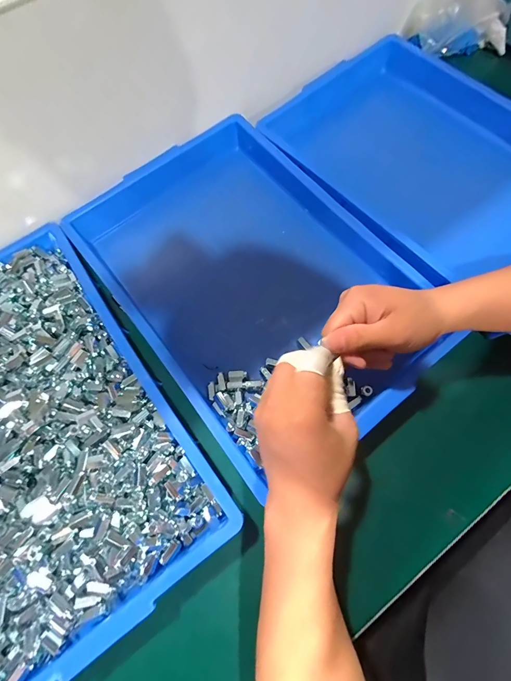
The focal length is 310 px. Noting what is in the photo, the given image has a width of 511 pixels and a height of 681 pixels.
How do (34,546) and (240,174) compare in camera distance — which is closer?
(34,546)

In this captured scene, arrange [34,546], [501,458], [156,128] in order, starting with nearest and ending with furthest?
[34,546] < [501,458] < [156,128]

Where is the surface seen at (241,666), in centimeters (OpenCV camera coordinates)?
(-1.3, 30.3, 29.0)

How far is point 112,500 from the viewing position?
11.69 inches

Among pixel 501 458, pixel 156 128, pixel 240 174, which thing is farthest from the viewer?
pixel 240 174

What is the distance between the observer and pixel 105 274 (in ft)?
1.233

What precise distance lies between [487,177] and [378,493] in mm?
529

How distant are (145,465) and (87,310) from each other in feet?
0.615

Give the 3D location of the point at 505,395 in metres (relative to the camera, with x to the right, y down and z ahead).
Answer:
(0.281, 0.062, 0.351)

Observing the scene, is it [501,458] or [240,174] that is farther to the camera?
[240,174]

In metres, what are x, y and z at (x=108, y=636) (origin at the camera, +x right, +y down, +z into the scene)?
(-0.123, 0.248, 0.262)

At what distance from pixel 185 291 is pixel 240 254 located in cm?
9.3

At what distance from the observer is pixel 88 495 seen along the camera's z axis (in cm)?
29.4

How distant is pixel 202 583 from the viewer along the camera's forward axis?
308 mm

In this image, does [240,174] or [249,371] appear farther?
[240,174]

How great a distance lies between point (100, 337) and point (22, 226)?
7.19 inches

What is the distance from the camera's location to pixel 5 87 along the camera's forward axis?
29.6 cm

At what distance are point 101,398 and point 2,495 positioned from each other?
0.386 feet

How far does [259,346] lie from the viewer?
382 mm

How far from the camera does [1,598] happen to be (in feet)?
0.903

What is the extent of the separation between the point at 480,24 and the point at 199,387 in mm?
724

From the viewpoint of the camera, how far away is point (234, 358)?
378mm

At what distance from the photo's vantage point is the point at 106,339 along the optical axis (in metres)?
0.355
